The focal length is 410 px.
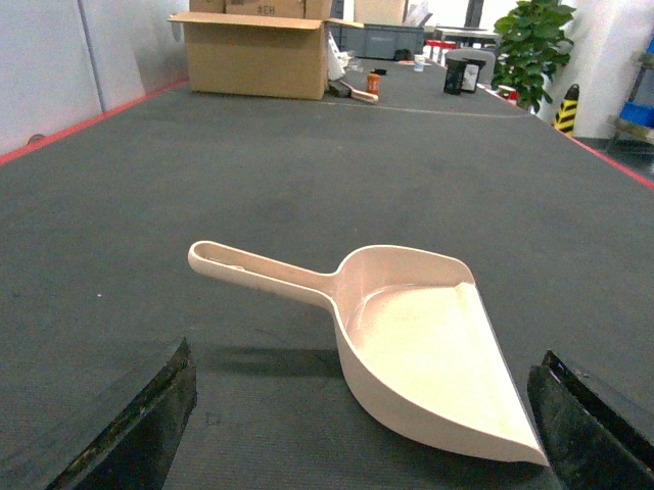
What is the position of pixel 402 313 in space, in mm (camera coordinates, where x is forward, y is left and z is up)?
(426, -68, -63)

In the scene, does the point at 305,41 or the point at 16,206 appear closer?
the point at 16,206

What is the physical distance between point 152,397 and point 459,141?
1.114 m

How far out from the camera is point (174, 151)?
0.867 meters

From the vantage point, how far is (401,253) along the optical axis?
0.446 metres

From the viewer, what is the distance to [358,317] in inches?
16.43

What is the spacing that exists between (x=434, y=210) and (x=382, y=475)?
18.91 inches

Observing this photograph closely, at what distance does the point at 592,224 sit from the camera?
2.226ft

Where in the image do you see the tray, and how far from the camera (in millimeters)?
(409, 338), 398 millimeters

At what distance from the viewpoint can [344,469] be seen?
28.5 centimetres

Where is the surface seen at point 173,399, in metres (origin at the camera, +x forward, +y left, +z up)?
(0.088, 0.035, -0.032)

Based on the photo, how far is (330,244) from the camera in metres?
0.563

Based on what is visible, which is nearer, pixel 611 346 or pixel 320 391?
pixel 320 391

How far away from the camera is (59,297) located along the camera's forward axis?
42.7 cm

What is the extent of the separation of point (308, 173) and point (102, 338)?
0.513 metres

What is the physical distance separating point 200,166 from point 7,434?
586 millimetres

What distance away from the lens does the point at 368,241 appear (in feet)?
1.896

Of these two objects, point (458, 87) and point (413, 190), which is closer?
point (413, 190)
